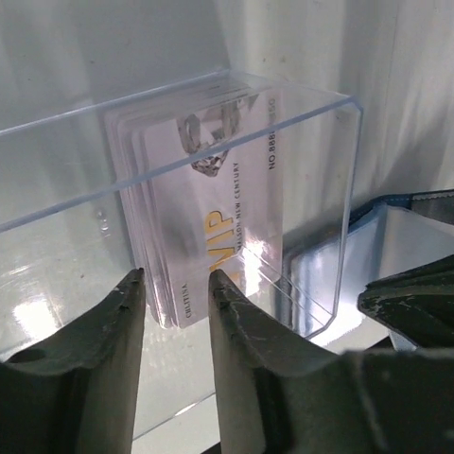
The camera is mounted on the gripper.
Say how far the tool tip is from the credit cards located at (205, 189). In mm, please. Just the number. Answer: 35
